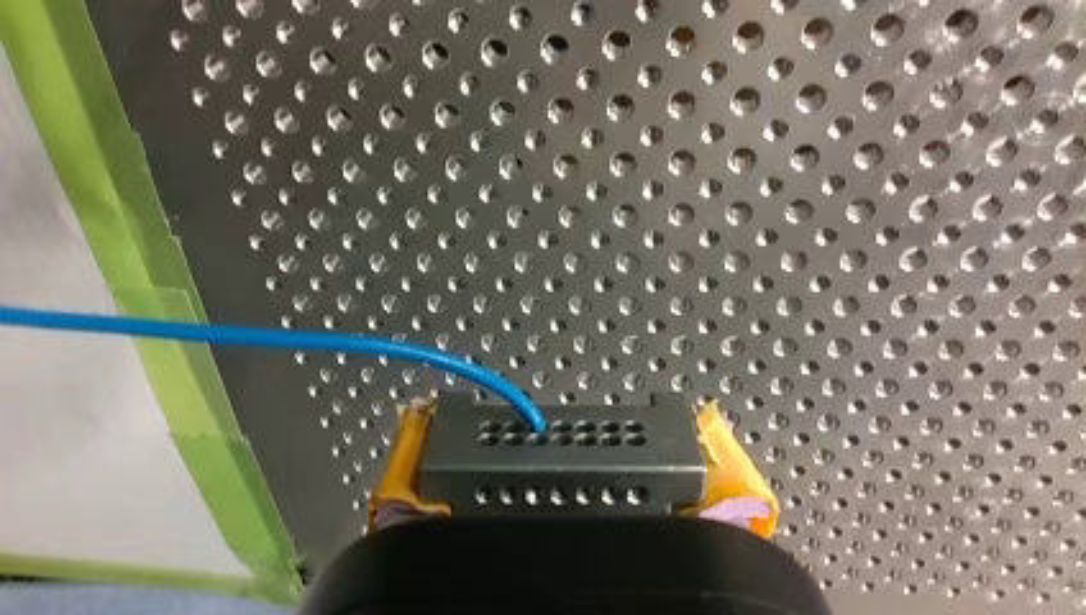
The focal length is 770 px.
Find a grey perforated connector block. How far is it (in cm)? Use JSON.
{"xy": [615, 462], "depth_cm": 11.1}
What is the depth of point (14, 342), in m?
0.384
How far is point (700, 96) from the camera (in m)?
0.251
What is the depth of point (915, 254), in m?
0.277
